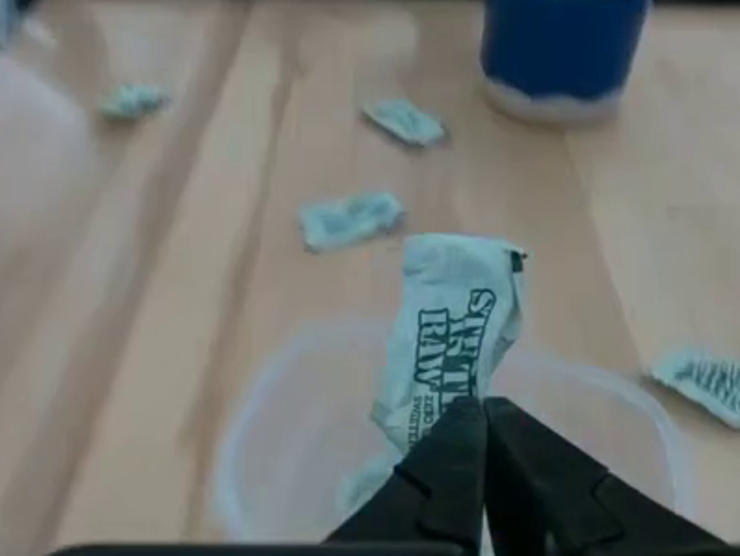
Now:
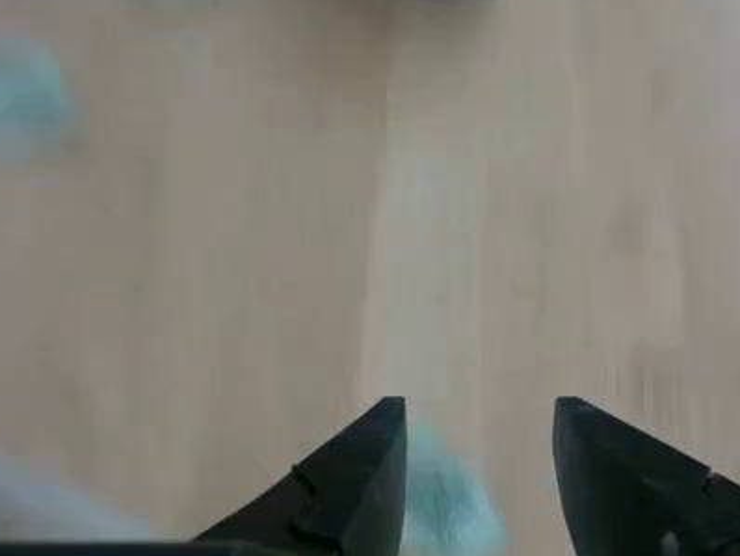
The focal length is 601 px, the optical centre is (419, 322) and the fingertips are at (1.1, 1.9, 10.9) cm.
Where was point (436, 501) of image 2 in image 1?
[723, 385]
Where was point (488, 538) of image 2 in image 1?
out of view
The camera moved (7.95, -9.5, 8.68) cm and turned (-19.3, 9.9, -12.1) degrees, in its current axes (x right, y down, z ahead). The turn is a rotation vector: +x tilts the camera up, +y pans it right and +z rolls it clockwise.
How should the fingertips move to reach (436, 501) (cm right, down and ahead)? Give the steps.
Same point in image 1: (723, 385)
Lens distortion: small
Corrected for the turn = (723, 385) rotated by (19.3, -9.9, 12.1) degrees = (606, 232)
Parallax in y = 232 - 501 = -269 px
Pixels from centre = 232 - 322 = -90 px
Depth = (focal length × move down - pixels from centre × move ahead) / parallax = (601 × (-9.5) - (-90) × 8.68) / (-269) = (-5709.5 - (-781.2)) / (-269) = -4928.3 / (-269) = 18.3 cm
Right of the camera = (x - centre x) × depth / focal length = (436 - 419) × 18.3 / 601 = 0.5 cm
Down from the camera = (y - centre y) × depth / focal length = (501 - 322) × 18.3 / 601 = 5.5 cm
Offset = (right, down, depth) - fingertips = (0.5, 5.5, 18.3) - (1.1, 1.9, 10.9) = (-0.6, 3.6, 7.4) cm
Would the fingertips close on that exact spot? no
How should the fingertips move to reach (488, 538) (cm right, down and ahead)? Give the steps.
Same point in image 1: out of view, so can't triangulate
Estimated depth ≈ 18.8 cm
Right of the camera = (x - centre x) × depth / focal length = (488 - 419) × 18.8 / 601 = 2.2 cm
Down from the camera = (y - centre y) × depth / focal length = (538 - 322) × 18.8 / 601 = 6.8 cm
Offset = (right, down, depth) - fingertips = (2.2, 6.8, 18.8) - (1.1, 1.9, 10.9) = (1.1, 4.9, 7.9) cm
Would the fingertips close on that exact spot? no
